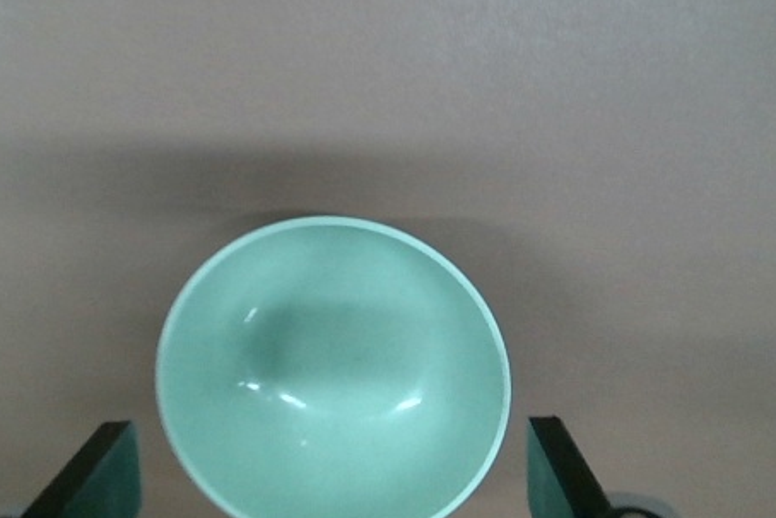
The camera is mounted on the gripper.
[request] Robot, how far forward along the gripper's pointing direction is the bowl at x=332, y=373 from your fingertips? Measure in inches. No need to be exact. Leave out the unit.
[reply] 5
